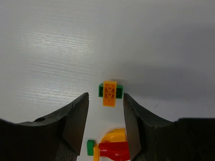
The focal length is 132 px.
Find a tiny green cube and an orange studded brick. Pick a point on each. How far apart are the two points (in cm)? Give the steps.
Tiny green cube: pixel (90, 147), depth ≈ 20.3 cm
Orange studded brick: pixel (110, 93), depth ≈ 16.8 cm
Difference across the image ≈ 9.4 cm
Depth difference = 20.3 - 16.8 = 3.5 cm
Total distance = √(difference across the image² + depth difference²) = √(9.4² + 3.5²) = 10.0 cm
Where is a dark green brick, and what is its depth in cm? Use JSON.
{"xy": [119, 91], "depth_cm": 17.5}
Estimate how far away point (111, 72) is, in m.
0.18
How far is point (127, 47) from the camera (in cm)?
16.9
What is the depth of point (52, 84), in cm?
19.2
